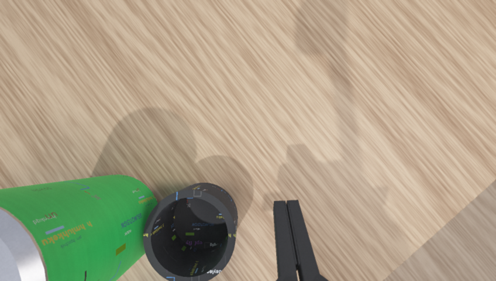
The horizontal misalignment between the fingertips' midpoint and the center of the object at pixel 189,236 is 2.5 inches.
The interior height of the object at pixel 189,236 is 1.7 inches.
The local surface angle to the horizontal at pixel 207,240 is 0°.
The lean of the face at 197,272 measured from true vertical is 1°.
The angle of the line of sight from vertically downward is 5°.
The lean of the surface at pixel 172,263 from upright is 0°.
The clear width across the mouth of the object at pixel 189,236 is 2.0 inches.
